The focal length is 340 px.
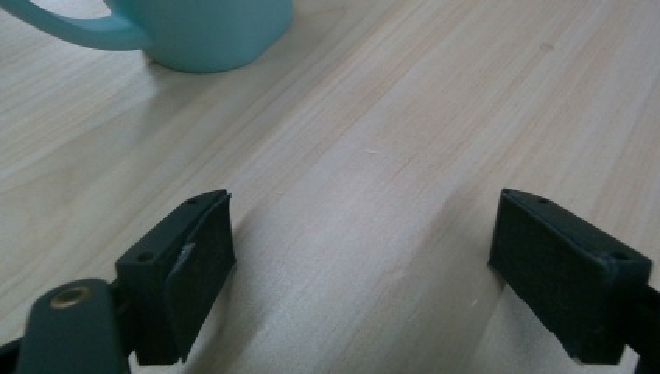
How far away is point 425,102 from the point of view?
5.33 inches

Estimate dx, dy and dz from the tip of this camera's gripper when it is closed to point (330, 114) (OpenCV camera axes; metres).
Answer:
(-0.009, -0.036, 0.019)

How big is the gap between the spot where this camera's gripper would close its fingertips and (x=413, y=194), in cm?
2.0

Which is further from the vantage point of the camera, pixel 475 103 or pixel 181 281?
pixel 475 103

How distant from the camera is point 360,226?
11.0 centimetres

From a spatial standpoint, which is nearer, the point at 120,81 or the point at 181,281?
the point at 181,281

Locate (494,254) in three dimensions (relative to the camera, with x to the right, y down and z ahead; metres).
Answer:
(0.048, 0.020, 0.098)

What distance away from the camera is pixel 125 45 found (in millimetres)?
121

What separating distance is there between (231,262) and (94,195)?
56 mm

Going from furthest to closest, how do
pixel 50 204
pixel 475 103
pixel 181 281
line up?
pixel 475 103, pixel 50 204, pixel 181 281

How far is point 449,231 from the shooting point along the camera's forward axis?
0.109 meters

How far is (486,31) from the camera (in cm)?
15.7

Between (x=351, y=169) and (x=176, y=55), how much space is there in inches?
3.23

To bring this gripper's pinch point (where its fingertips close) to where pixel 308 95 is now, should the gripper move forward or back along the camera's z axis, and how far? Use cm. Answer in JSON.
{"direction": "forward", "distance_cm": 2.4}

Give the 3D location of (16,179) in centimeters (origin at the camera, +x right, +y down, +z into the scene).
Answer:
(-11.1, -0.3, 11.9)

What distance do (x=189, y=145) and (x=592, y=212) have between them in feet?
0.468

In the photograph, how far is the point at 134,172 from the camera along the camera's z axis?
0.120 meters

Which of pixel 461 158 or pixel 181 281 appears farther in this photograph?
pixel 461 158

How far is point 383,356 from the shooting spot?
9.2 centimetres

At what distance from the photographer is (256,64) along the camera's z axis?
14.5 cm

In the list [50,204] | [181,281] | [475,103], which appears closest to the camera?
[181,281]

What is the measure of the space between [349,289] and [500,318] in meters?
0.043

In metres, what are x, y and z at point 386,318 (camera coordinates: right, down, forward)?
(0.016, 0.037, 0.096)

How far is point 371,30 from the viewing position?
0.157 meters

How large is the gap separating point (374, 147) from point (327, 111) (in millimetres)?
24

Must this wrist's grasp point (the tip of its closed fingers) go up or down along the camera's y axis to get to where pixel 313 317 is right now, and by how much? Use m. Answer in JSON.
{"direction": "down", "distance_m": 0.030}

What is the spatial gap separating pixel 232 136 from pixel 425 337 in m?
0.094
